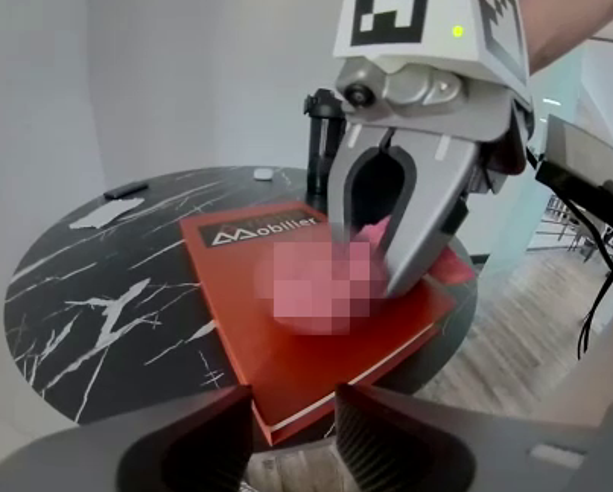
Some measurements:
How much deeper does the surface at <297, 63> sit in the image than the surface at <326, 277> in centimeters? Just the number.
70.2
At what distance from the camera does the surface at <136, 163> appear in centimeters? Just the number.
83.7
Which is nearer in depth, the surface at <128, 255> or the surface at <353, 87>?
surface at <353, 87>
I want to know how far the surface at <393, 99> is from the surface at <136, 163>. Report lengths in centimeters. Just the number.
109.9
